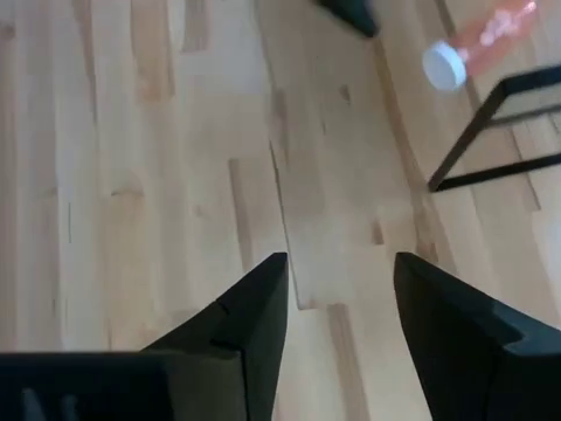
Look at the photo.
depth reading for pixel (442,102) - 360 mm
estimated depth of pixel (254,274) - 91 mm
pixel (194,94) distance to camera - 408 mm
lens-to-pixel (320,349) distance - 331 mm
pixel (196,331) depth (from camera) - 65 mm
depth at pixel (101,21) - 449 mm
